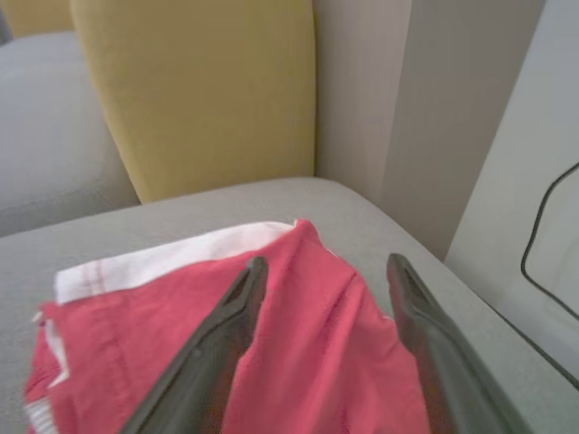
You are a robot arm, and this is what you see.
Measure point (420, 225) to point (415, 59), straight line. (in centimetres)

About 28 cm.

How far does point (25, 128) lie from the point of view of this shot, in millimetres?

That's 615 mm.

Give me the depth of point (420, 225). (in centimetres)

Roughly 52 cm from the viewpoint.

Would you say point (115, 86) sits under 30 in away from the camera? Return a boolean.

true

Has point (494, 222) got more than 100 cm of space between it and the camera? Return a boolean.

false

